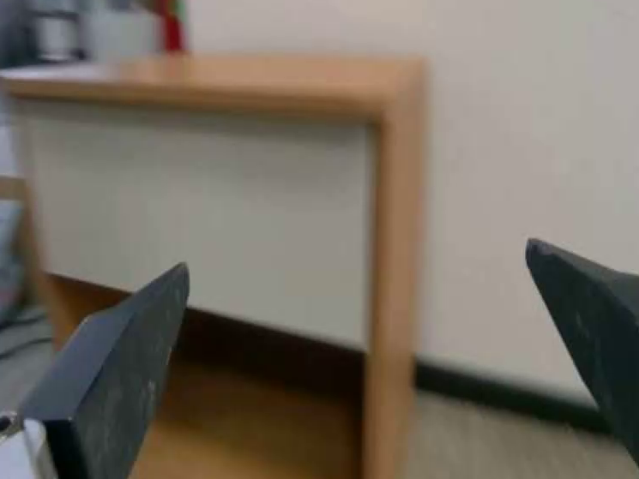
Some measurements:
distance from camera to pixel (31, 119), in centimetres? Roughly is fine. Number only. 43
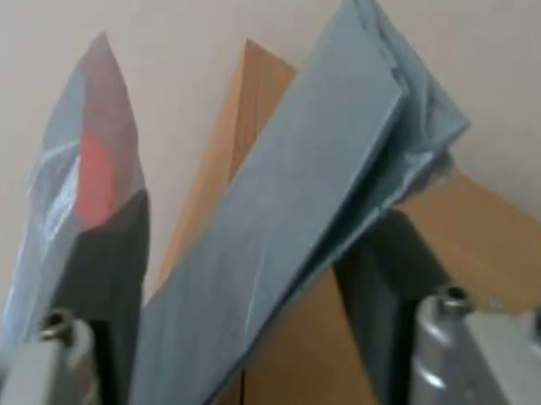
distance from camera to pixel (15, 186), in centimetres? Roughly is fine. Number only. 46
